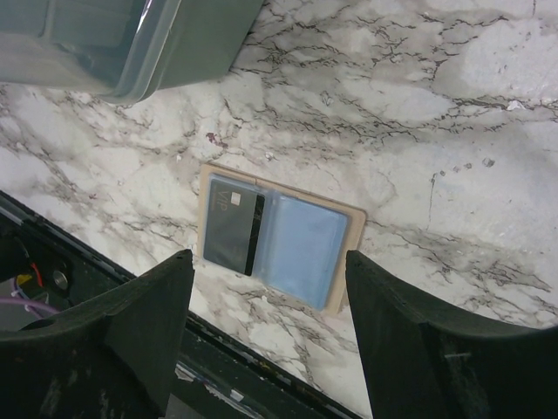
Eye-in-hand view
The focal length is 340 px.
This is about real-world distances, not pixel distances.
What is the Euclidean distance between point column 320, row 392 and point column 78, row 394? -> ~339 millimetres.
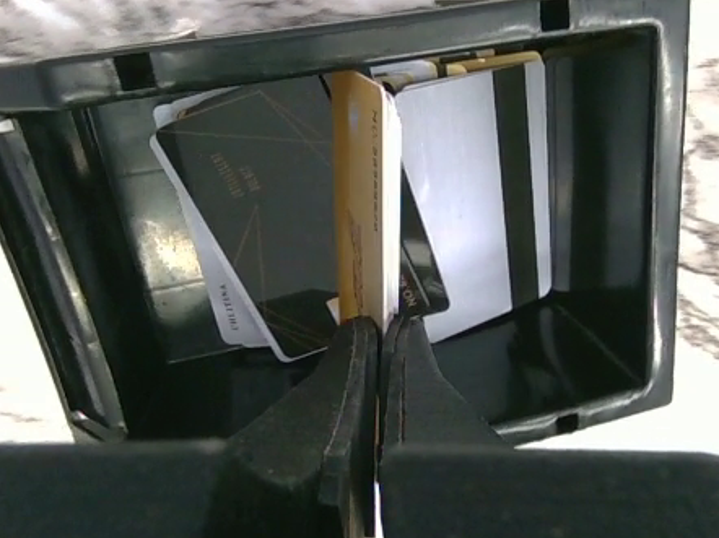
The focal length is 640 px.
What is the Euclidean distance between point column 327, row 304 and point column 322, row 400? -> ~107 millimetres.
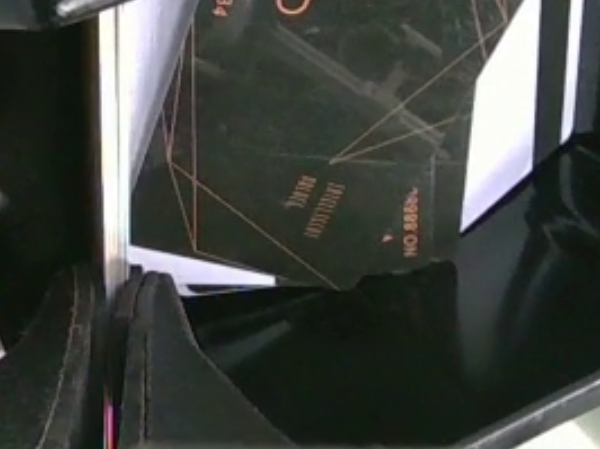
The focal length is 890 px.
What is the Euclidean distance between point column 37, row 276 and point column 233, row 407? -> ~65 millimetres.
